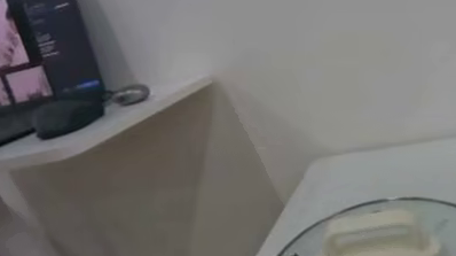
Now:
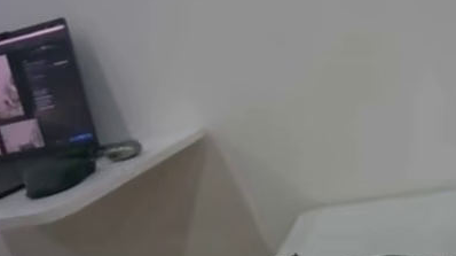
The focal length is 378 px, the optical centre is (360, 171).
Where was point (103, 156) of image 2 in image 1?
[111, 100]
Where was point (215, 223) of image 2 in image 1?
[227, 173]
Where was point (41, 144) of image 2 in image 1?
[49, 92]
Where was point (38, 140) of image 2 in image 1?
[45, 88]
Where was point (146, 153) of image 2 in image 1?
[153, 97]
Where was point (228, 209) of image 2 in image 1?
[239, 159]
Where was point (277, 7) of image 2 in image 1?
out of view
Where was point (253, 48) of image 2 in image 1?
out of view
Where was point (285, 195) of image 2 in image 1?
[296, 144]
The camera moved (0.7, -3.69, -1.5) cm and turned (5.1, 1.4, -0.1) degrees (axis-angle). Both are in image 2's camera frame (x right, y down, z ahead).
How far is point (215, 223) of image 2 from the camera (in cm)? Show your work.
Match in image 1: (227, 173)
Lens distortion: small
With the camera's turn undone = (227, 173) rotated by (-5.1, -1.4, 0.1) degrees = (216, 207)
Shift in y = 207 - 223 = -16 px
Pixels from centre = 207 - 171 = 36 px
Depth = (focal length * move down - pixels from centre * move ahead) / shift = (378 * (-3.69) - 36 * (-1.5)) / (-16) = (-1394.82 - (-54)) / (-16) = -1340.82 / (-16) = 83.8 cm
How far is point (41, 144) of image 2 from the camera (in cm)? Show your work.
Match in image 1: (49, 92)
Lens distortion: too large to triangulate
Depth ≈ 75.1 cm
